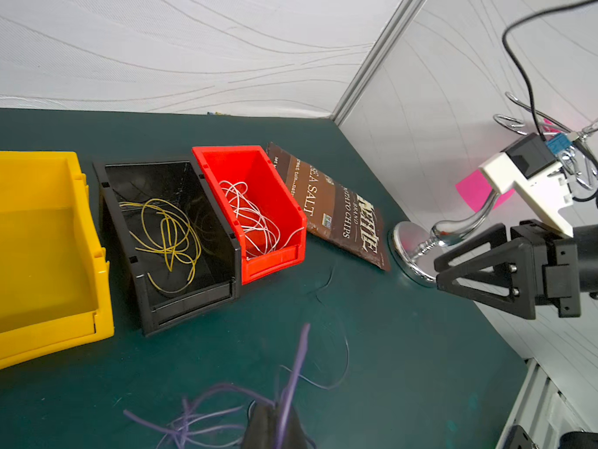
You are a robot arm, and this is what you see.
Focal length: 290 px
To fit around the black bin at pixel x=172, y=181, the fingers should spread 120 millimeters.
As for the yellow bin at pixel x=6, y=292 and the black bin at pixel x=172, y=181, the farther away is the black bin.
Based on the photo, the length of the black bin at pixel x=172, y=181 is estimated at 182 millimeters.
